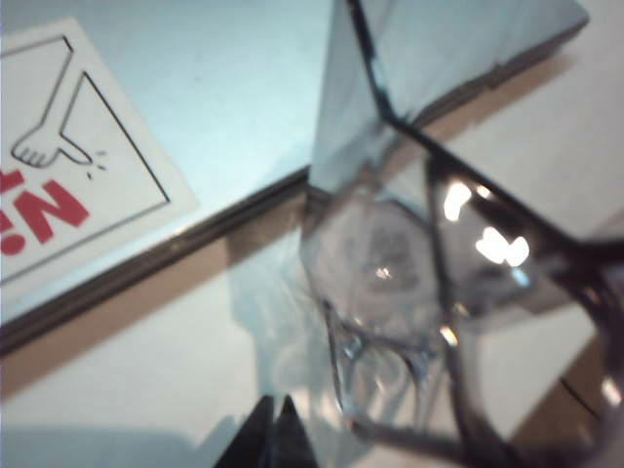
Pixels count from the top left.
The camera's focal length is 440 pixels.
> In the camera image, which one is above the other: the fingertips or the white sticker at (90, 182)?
the white sticker at (90, 182)
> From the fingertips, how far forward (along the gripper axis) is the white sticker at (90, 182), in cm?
about 6.4 centimetres
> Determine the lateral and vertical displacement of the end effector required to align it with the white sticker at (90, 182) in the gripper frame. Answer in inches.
left: 2.5 inches and up: 1.0 inches
